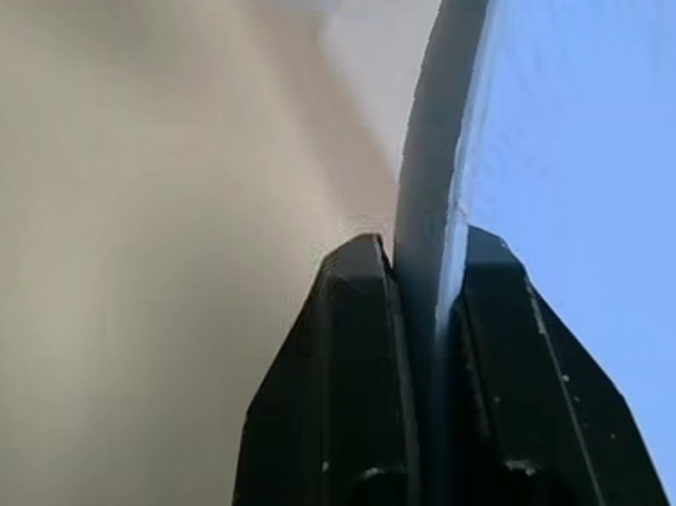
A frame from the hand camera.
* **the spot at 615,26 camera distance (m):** 0.14
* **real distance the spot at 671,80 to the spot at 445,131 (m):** 0.11
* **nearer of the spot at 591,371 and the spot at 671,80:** spot at 591,371
